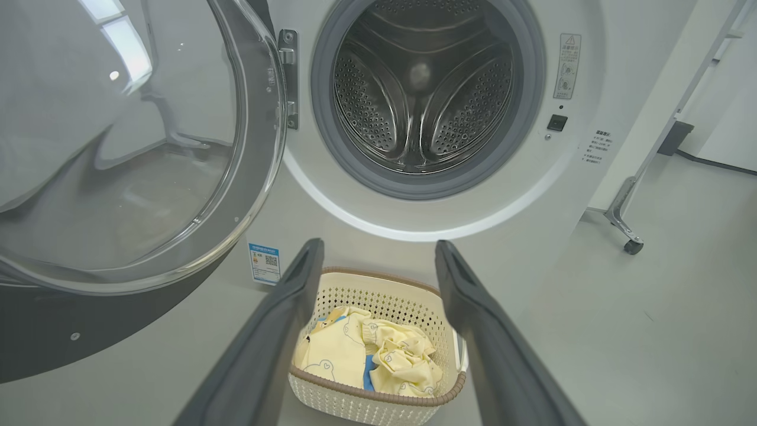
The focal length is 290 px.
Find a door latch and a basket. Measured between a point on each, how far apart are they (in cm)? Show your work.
Door latch: at (287, 34), depth ≈ 40.6 cm
Basket: at (400, 300), depth ≈ 58.9 cm
Difference across the image ≈ 46.8 cm
Depth difference = 58.9 - 40.6 = 18.3 cm
Distance = sqrt(difference across the image^2 + depth difference^2) = sqrt(46.8^2 + 18.3^2) = 50.3 cm
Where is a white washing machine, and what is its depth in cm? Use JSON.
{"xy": [456, 105], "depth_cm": 74.4}
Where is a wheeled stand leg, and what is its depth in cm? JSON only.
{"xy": [634, 244], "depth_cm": 102.7}
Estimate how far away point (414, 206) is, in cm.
53.0
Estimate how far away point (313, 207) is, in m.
0.535
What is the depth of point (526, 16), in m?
0.361
